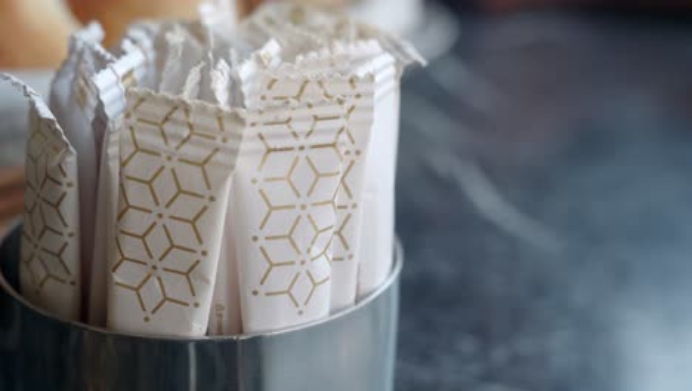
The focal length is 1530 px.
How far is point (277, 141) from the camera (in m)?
0.278
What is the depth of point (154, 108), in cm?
27.1
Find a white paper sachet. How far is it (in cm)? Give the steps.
Pixel: (80, 132)
Endpoints: (80, 31), (83, 307)
Apparent span = √((83 - 80)² + (307 - 31)²) = 276 px
Physical span ≈ 5.4 cm
Distance = focal length · physical span / apparent span = 1530 · 5.4 / 276 = 29.9 cm
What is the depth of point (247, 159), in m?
0.277
